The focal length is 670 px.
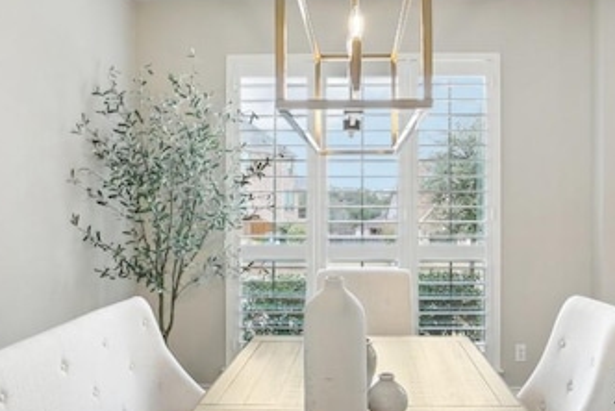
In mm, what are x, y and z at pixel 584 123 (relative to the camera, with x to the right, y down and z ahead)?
(1709, -509, 4000)

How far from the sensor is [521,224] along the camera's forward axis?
402 centimetres

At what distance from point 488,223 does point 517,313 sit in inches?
23.3

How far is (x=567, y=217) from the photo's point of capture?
401 cm

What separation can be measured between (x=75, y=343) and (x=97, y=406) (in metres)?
0.22

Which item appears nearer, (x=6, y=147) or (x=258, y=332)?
(x=6, y=147)

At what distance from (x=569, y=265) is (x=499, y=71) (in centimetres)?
128

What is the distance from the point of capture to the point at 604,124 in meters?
3.83

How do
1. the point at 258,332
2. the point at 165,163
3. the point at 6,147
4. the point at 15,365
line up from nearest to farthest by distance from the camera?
the point at 15,365 < the point at 6,147 < the point at 165,163 < the point at 258,332

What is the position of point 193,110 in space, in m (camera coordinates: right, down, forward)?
(-0.65, -0.55, 3.90)

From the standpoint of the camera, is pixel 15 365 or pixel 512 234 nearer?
pixel 15 365

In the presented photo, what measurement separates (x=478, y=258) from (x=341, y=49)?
1.58m

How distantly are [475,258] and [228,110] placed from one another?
178cm

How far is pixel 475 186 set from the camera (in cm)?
406

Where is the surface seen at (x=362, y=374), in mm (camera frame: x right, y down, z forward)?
(131, 400, 1564)

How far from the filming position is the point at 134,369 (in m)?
2.50

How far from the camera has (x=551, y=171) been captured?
401 cm

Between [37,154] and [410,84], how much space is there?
89.4 inches

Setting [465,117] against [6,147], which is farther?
[465,117]

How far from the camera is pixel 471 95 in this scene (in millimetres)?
4043

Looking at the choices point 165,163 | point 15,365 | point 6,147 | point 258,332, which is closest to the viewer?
point 15,365

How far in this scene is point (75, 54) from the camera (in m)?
3.43

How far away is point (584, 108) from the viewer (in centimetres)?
400
